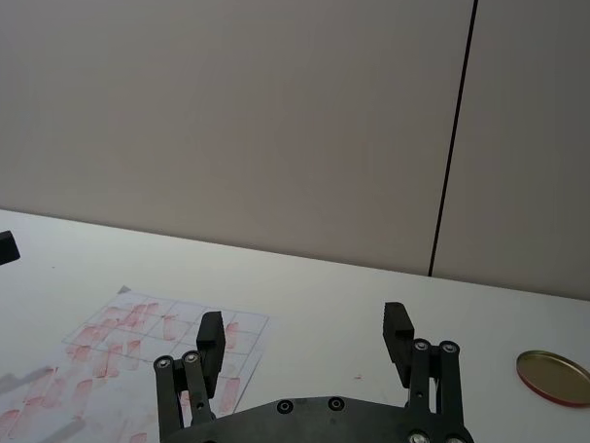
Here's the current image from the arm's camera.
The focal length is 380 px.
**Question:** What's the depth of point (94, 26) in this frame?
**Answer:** 511 mm

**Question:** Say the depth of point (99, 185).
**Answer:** 614 mm

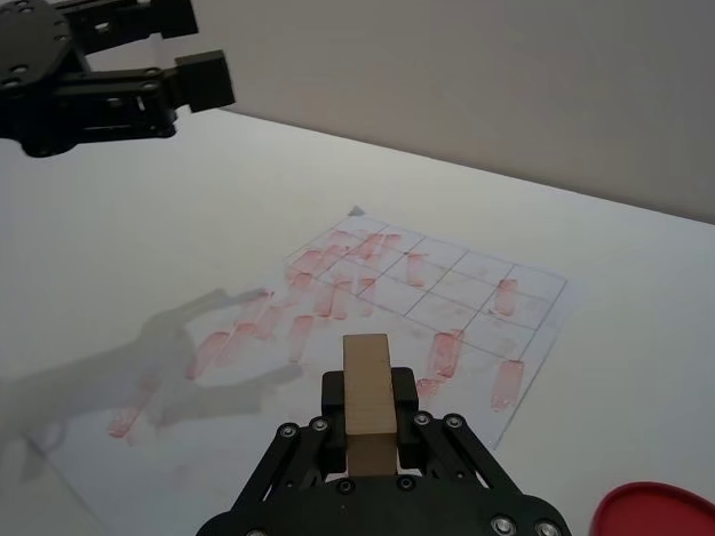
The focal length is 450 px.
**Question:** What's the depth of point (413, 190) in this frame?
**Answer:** 447 mm

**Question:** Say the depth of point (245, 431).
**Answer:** 229 mm

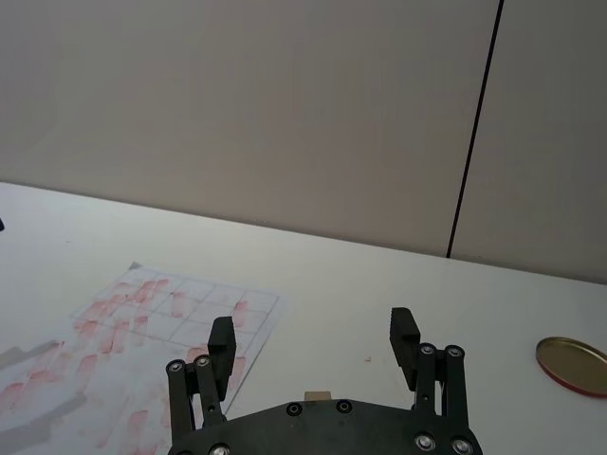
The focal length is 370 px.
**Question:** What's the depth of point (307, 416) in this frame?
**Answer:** 106 mm

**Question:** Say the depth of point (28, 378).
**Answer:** 308 mm

